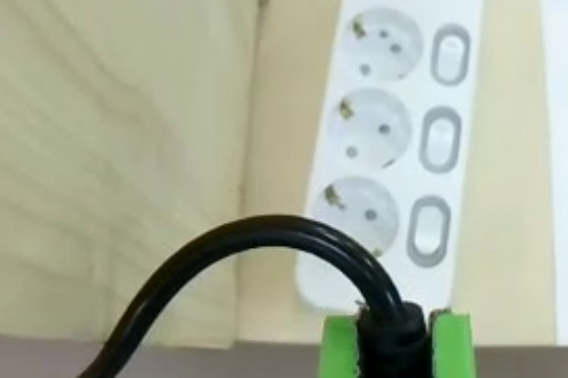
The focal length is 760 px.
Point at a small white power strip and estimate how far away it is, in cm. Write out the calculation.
Pixel: (395, 117)
Edges: (321, 119), (470, 137)
Span in pixels = √((470 - 321)² + (137 - 119)²) = 150 px
Physical span ≈ 6.9 cm
Distance from the camera = focal length × physical span / span in pixels = 760 × 6.9 / 150 = 35.0 cm
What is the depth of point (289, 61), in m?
0.393
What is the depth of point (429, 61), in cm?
35.1
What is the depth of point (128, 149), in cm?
18.8
